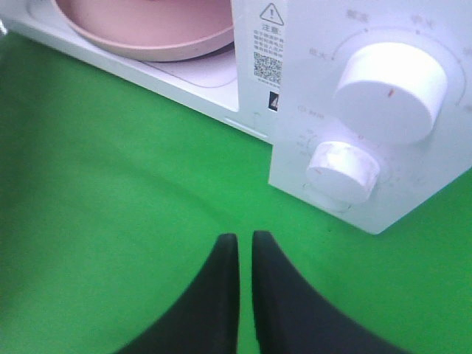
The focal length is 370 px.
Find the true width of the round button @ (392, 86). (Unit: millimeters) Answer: About 33 millimeters.
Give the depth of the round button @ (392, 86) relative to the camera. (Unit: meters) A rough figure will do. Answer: About 0.12 meters.
